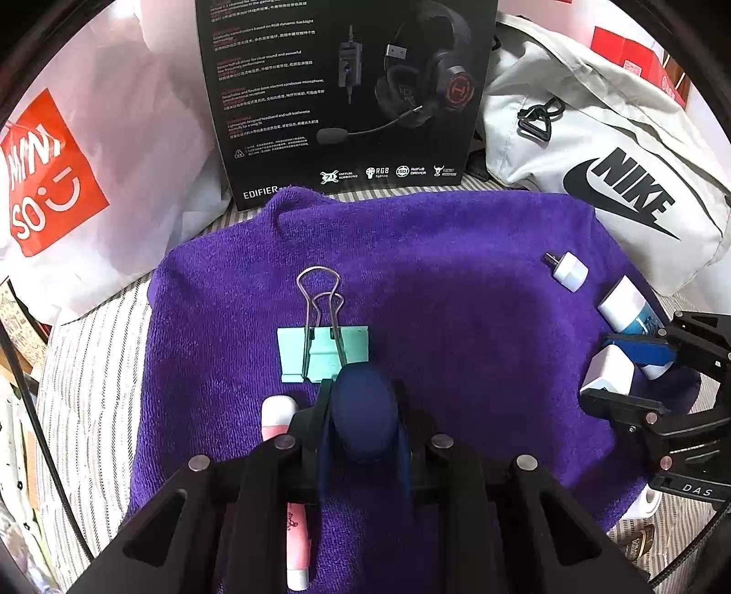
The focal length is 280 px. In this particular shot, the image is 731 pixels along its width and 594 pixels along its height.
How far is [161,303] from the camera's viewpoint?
11.8cm

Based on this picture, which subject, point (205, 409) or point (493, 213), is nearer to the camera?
point (205, 409)

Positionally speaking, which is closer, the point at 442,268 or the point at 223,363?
the point at 223,363

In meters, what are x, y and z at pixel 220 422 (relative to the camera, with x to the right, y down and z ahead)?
(-0.065, 0.049, 0.111)

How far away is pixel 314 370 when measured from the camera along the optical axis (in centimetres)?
12.6

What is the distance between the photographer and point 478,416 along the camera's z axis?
0.398 ft

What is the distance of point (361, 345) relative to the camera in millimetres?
124

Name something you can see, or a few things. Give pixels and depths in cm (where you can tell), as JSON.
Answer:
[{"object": "black headset box", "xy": [347, 92], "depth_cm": 14.8}, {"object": "purple towel", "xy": [457, 297], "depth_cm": 15.9}, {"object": "white roll", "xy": [649, 503]}, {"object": "grey Nike bag", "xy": [594, 174]}, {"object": "white Miniso bag", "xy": [92, 174]}, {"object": "teal binder clip", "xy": [322, 352], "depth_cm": 12.4}]

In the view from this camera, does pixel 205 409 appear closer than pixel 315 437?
No

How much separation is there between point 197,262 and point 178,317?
0.112 ft

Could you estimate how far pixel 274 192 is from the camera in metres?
0.205

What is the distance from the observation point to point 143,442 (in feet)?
0.261

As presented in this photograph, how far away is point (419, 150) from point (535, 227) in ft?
0.380

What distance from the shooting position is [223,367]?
0.419ft

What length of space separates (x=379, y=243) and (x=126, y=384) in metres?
0.188

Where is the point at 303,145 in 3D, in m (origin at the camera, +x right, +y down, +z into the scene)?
(-0.044, -0.127, 0.178)

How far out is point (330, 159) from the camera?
0.634ft

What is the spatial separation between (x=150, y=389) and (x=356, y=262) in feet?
0.436
